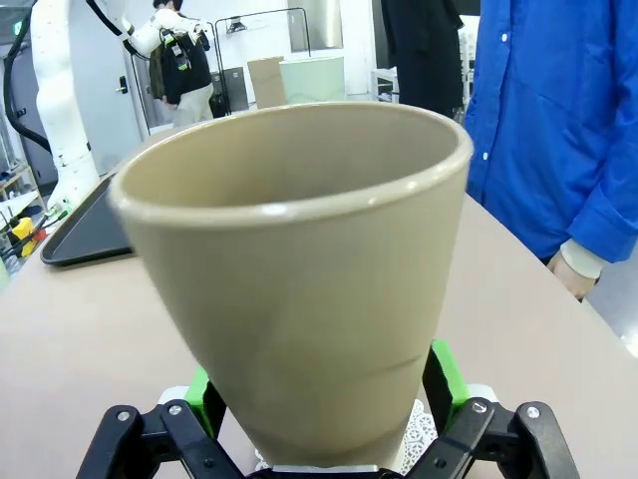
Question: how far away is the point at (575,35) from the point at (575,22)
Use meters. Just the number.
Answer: 0.020

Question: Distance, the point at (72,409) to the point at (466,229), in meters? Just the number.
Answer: 0.370

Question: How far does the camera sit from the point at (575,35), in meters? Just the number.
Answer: 0.346

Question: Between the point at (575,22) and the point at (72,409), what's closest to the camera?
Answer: point at (72,409)

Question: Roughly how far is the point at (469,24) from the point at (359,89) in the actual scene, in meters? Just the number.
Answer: 1.744

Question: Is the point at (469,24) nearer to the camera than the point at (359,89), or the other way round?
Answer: point at (469,24)

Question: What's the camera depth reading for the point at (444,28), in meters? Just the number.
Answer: 1.801

